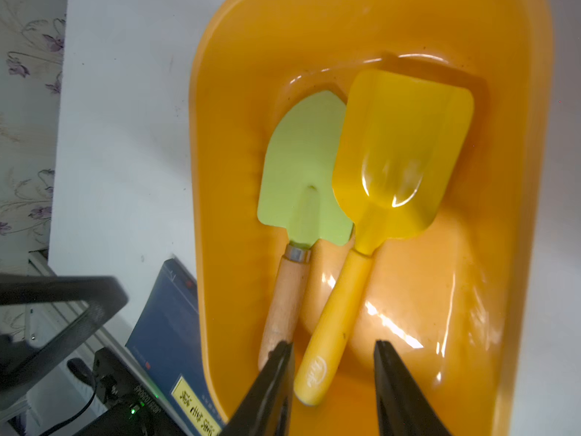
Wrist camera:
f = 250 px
- If the yellow shovel at 401,147 slid steadily rightward across the picture while the green shovel at 302,166 stayed put, would their side-to-side gap shrink at first?
- No.
- Which side of the image has the yellow shovel at 401,147 in it, left or right?
- Right.
